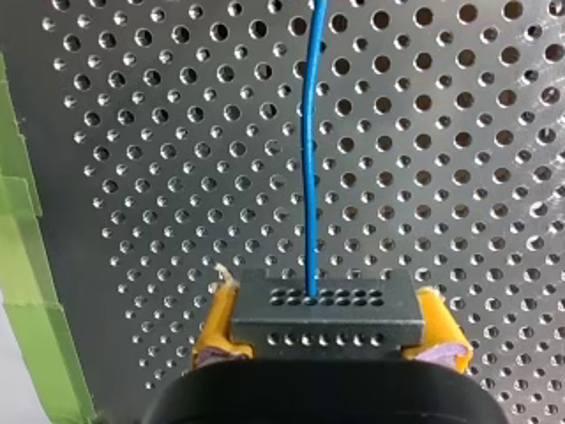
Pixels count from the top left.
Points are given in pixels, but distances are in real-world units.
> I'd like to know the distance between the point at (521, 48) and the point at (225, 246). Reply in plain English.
roughly 193 millimetres
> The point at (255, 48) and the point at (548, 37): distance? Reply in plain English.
About 139 millimetres, straight-line.
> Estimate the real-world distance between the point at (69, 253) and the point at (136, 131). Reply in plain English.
About 99 millimetres.
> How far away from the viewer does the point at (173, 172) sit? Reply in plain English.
The camera is 308 millimetres from the point at (173, 172).
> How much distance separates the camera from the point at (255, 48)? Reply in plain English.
Its depth is about 270 millimetres.
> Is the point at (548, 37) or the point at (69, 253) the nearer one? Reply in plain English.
Going with the point at (548, 37).
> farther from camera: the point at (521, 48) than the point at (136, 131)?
Nope
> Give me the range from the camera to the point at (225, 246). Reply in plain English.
It's about 324 millimetres away.
